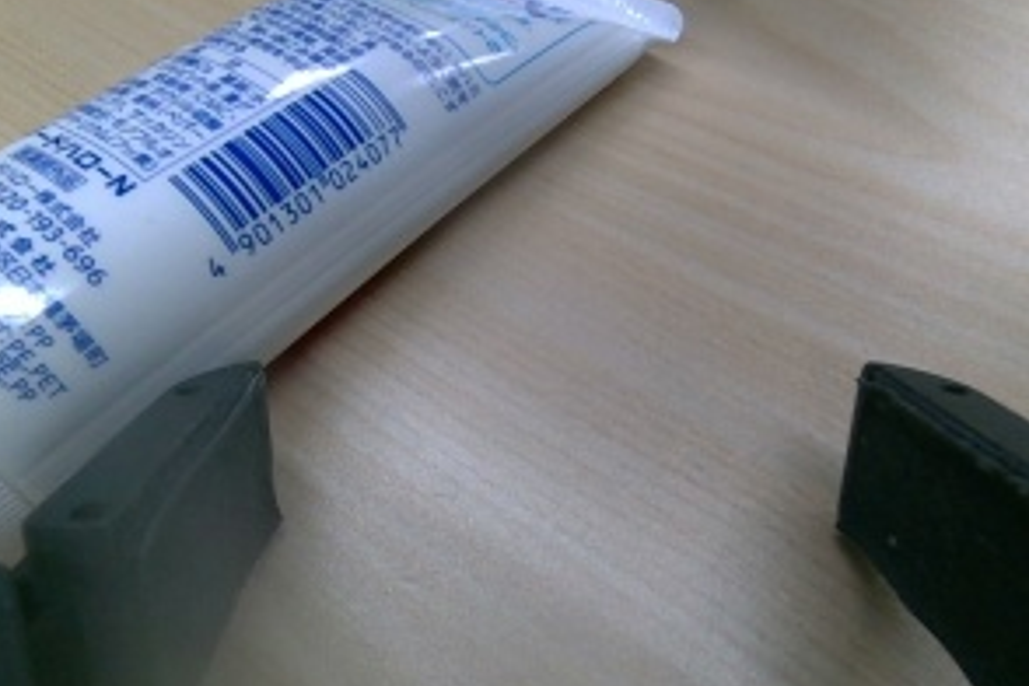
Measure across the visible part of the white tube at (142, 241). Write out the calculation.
Physical size ≈ 3.5 cm
Edge pixels: (57, 122), (228, 362)
Apparent size = √((228 - 57)² + (362 - 122)²) = 295 px
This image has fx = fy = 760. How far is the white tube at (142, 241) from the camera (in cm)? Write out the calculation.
Depth = focal length × physical size / apparent size = 760 × 3.5 / 295 = 9.0 cm
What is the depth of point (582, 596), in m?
0.10
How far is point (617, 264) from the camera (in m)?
0.12
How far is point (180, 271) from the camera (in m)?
0.09
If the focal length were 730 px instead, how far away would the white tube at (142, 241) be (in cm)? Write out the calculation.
Depth = focal length × physical size / apparent size = 730 × 3.5 / 295 = 8.7 cm
